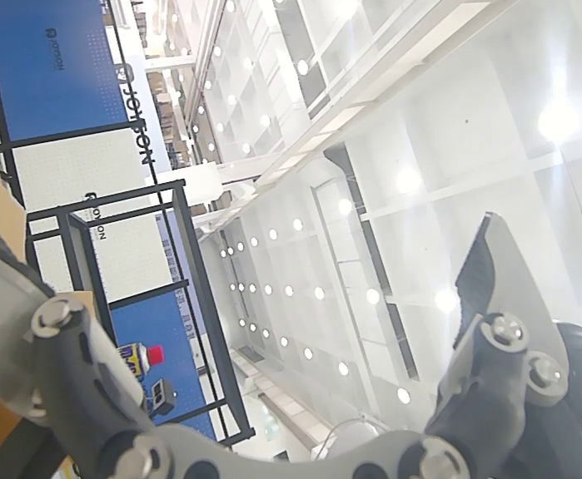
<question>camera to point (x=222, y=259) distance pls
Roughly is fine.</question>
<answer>Around 649 cm.</answer>
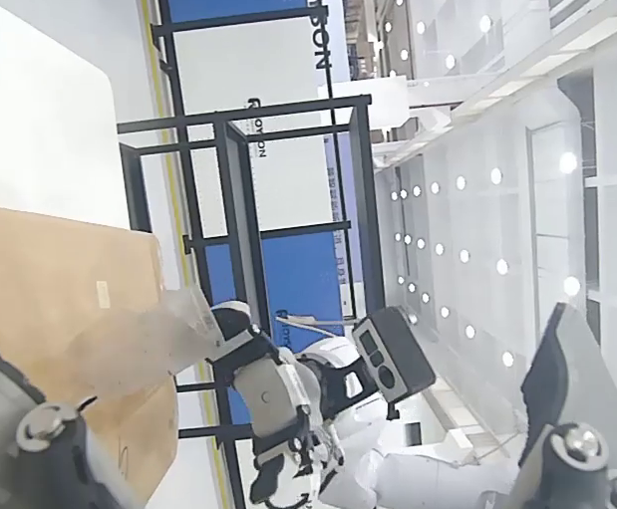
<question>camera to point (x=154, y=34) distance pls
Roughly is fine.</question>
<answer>Around 326 cm.</answer>
